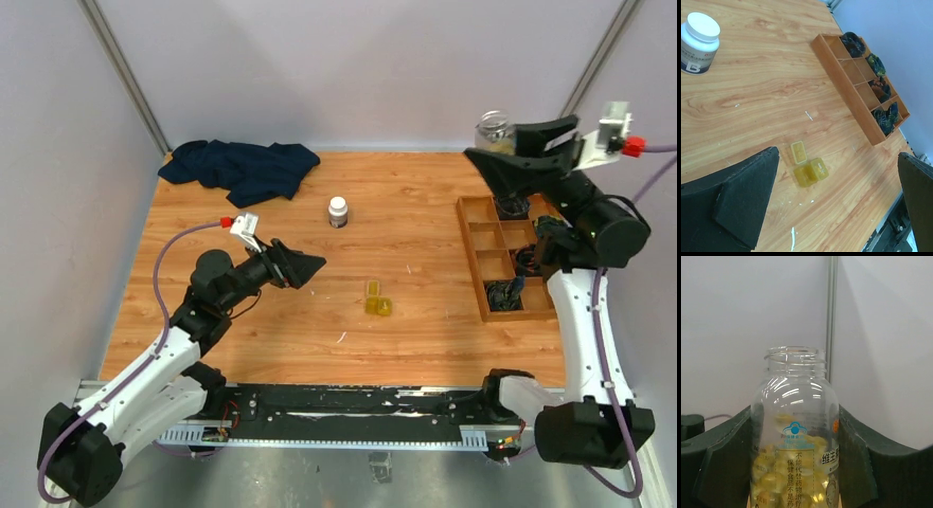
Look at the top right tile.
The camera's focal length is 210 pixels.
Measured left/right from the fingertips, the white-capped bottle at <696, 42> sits 7.9 inches to the left.
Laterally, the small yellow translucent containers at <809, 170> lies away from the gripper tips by 2.1 inches to the left.
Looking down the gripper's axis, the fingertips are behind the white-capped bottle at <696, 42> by 7.3 inches.
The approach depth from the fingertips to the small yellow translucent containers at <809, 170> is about 4.0 inches.
